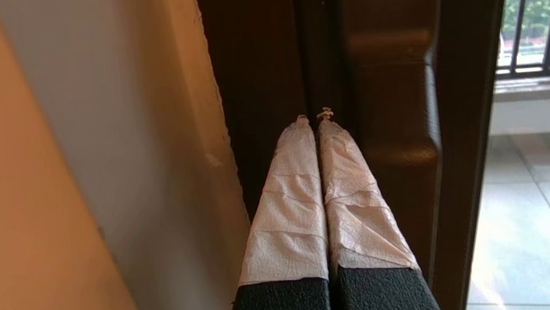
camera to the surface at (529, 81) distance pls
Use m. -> 1.8 m
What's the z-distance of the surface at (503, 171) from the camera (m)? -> 1.7 m
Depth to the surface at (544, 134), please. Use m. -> 1.8 m
